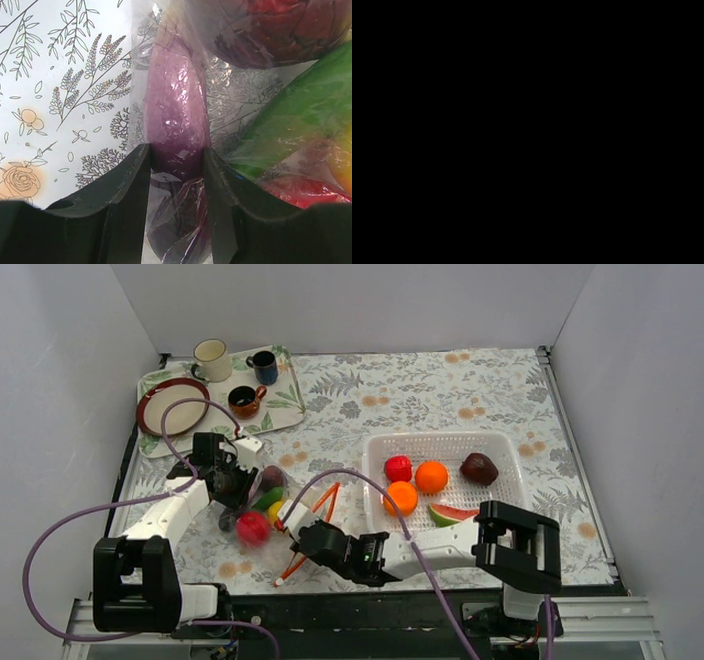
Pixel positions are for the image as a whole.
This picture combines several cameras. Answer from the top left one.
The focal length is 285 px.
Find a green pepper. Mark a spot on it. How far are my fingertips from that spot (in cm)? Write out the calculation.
Where the fingertips would meet: pixel (176, 152), depth ≈ 14.9 cm
Green pepper: pixel (315, 96), depth ≈ 11.3 cm
Ahead = object depth − fingertip depth = 11.3 − 14.9 = -3.6 cm
Right of the fingertips ≈ 5.6 cm
Down from the fingertips ≈ -2.6 cm
Total distance = √(ahead² + right² + down²) = √((-3.6)² + 5.6² + (-2.6)²) = 7.1 cm
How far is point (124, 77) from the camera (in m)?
0.170
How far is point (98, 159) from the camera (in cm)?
19.1
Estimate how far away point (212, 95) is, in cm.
17.0
